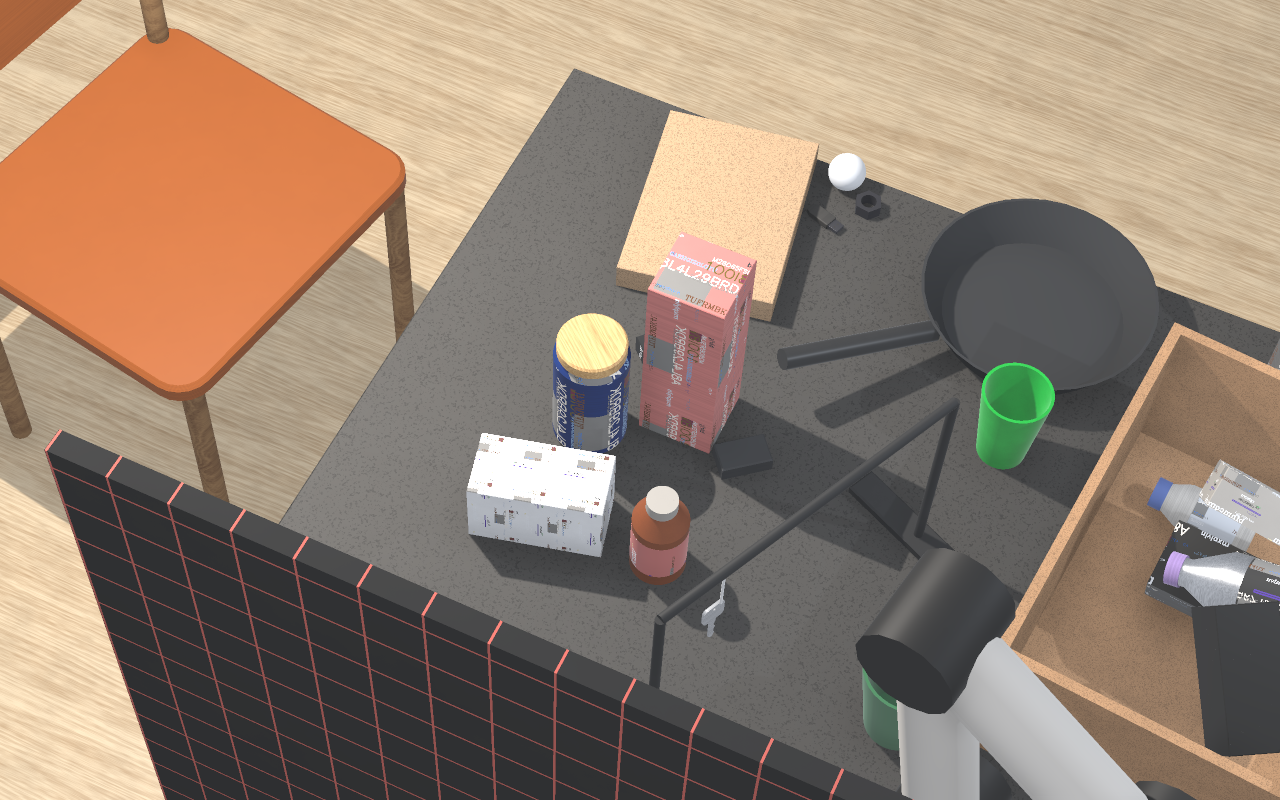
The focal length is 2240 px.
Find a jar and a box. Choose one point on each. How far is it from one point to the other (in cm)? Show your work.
Jar: pixel (591, 383), depth: about 207.0 cm
Box: pixel (541, 494), depth: about 205.8 cm
Gap in the image plane: about 11.2 cm
Depth gap = 207.0 - 205.8 = 1.2 cm
Total distance = sqrt(gap in the image plane^2 + depth gap^2) = sqrt(11.2^2 + 1.2^2) = 11.3 cm
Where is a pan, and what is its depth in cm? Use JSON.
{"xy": [1023, 297], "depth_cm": 229.7}
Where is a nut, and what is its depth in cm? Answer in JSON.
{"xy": [869, 199], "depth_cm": 235.9}
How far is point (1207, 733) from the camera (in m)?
1.905
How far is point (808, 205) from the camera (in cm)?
235.9
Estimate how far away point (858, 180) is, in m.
2.348
